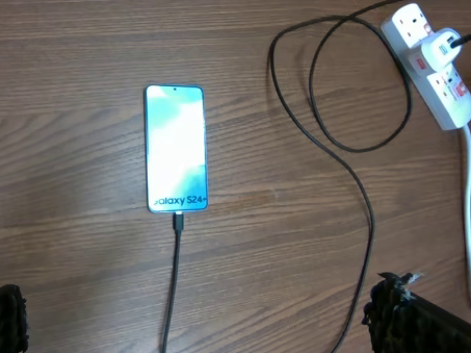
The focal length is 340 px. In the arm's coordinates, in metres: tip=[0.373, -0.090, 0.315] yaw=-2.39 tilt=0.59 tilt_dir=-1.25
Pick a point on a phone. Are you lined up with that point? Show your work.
Phone: pixel (177, 160)
Spot straight below the gripper: (113, 230)
Gap right in the image ≈ 0.075 m
Gap up in the image ≈ 0.086 m
Image right, in the arm's axes = (cos(yaw), sin(yaw)) = (cos(-2.39), sin(-2.39)) = (-0.731, -0.683)
Image up, in the arm's axes = (-sin(yaw), cos(yaw)) = (0.683, -0.731)
Move = gap right × image right + gap up × image up = 0.075 × (-0.731, -0.683) + 0.086 × (0.683, -0.731) = (0.004, -0.114) m
New position = tip + move = (0.373, -0.090) + (0.004, -0.114) = (0.377, -0.204) m
Distance to move = √(0.004² + (-0.114)²) = 0.114 m
Lined up (within 0.02 m)? 0.114 ≥ 0.02, so no
